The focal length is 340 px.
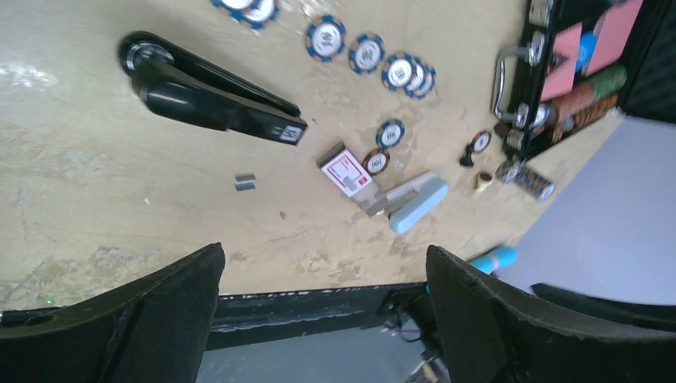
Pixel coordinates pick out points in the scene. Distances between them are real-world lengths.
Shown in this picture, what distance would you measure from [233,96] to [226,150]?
0.09 m

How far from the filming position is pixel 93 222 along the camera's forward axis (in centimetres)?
31.0

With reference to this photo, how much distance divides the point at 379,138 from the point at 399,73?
0.258 ft

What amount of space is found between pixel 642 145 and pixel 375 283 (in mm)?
613

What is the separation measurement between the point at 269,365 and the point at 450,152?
48.2 centimetres

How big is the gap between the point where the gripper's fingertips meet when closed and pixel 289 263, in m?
0.34

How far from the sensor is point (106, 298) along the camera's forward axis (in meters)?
0.09

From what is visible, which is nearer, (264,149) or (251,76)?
(251,76)

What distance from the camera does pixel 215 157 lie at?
328 mm

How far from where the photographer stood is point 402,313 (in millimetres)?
707

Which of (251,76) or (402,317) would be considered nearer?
(251,76)

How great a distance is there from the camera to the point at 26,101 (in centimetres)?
23.6

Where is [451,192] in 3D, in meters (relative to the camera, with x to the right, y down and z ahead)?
(0.178, -0.003, 0.563)

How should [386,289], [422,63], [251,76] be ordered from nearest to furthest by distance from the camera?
1. [251,76]
2. [422,63]
3. [386,289]

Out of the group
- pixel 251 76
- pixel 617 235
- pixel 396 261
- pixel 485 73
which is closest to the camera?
pixel 251 76

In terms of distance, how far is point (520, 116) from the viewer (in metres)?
0.46

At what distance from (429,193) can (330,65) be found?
8.87 inches

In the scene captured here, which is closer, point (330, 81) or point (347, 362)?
point (330, 81)

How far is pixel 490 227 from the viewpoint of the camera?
0.72 meters

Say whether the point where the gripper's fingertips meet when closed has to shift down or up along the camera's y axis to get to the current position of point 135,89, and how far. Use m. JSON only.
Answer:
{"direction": "up", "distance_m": 0.090}

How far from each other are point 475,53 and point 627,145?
54.0 centimetres

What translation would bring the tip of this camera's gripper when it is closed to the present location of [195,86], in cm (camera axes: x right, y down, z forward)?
(-8.7, -9.3, 7.0)

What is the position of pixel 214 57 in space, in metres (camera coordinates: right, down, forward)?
(-0.104, -0.111, 0.274)

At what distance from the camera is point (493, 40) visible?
403mm

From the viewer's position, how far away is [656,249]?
2.166 ft

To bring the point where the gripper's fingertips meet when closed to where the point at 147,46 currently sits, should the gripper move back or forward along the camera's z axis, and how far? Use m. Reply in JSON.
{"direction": "forward", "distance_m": 0.092}

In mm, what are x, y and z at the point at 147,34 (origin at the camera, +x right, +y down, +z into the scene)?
(-140, -114, 241)
